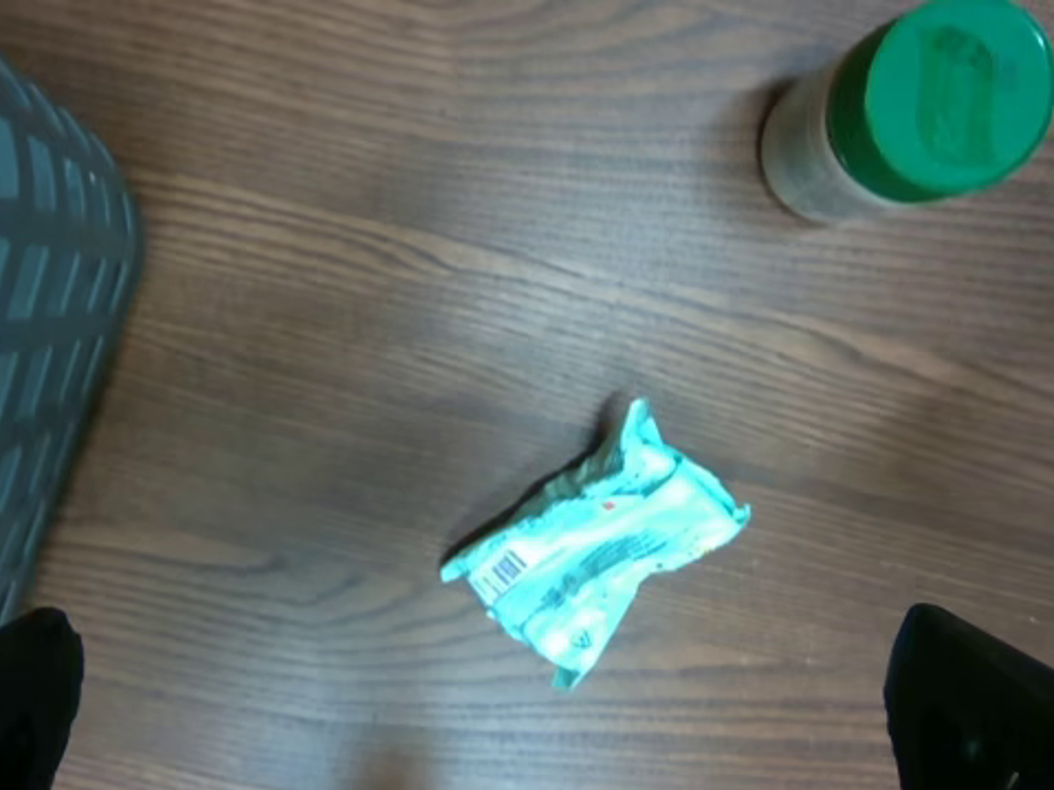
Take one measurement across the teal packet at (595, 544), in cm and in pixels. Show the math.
Actual span ≈ 11.2 cm
Edge pixels: (506, 628), (688, 459)
Span in pixels = √((688 - 506)² + (628 - 459)²) = 248 px
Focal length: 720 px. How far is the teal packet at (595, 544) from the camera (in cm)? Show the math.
Distance from the camera = focal length × actual span / span in pixels = 720 × 11.2 / 248 = 32.5 cm
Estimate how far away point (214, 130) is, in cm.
31.7
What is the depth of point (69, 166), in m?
0.222
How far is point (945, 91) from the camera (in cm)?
23.7
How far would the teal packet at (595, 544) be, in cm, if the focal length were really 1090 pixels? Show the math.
Distance from the camera = focal length × actual span / span in pixels = 1090 × 11.2 / 248 = 49.2 cm
